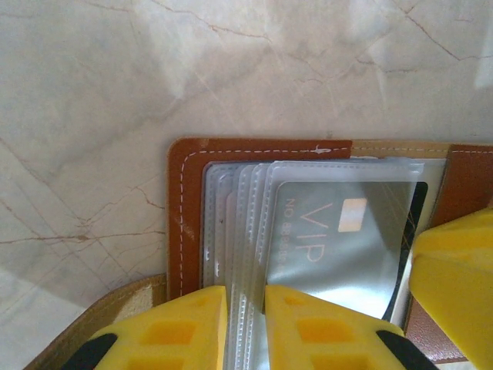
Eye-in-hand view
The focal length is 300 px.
The grey credit card on the left side of the tool? Write 1 for yes and 0 for no. 0
Does the hand have to go higher or lower in its camera image to point at the grey credit card? up
Along the gripper's axis, how far is the grey credit card ahead of the jaws (m)? 0.009
